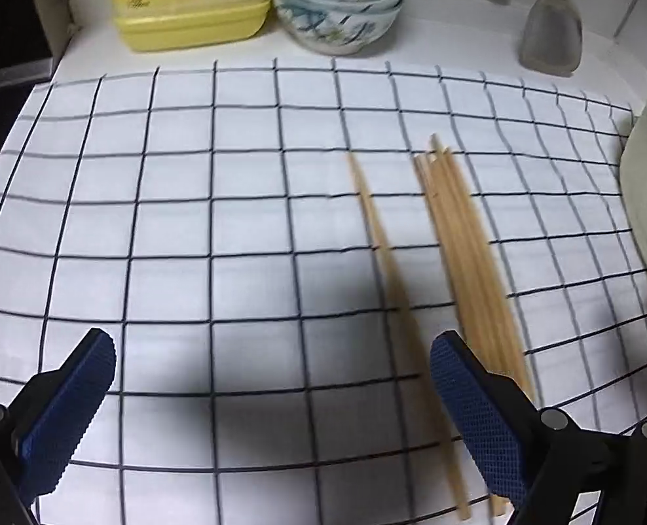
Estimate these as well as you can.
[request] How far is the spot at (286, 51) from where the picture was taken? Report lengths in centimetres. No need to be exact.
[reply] Roughly 32 cm.
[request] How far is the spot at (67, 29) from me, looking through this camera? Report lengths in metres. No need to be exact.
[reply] It's roughly 0.29 m from the lens.
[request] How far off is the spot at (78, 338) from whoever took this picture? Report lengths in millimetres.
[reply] The depth is 182 mm.
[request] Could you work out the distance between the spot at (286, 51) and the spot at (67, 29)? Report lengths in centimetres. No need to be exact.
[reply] It comes to 23 cm.
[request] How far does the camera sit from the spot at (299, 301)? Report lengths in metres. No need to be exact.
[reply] That's 0.22 m.
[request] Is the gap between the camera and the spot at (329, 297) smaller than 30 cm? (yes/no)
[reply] yes
